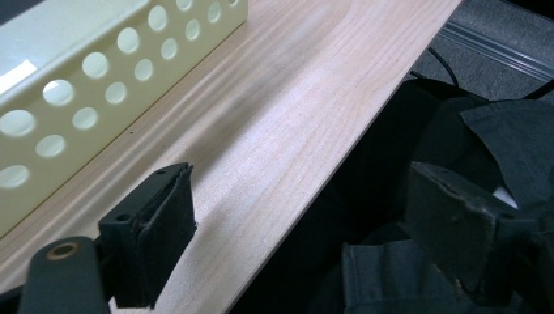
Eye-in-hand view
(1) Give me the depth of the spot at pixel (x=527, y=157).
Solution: Approximately 218 millimeters.
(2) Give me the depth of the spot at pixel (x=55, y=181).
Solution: Approximately 110 millimeters.
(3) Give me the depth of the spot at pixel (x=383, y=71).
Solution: Approximately 147 millimeters.
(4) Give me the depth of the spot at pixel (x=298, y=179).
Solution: Approximately 119 millimeters.
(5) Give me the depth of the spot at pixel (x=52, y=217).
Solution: Approximately 109 millimeters.
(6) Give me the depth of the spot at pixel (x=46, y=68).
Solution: Approximately 83 millimeters.
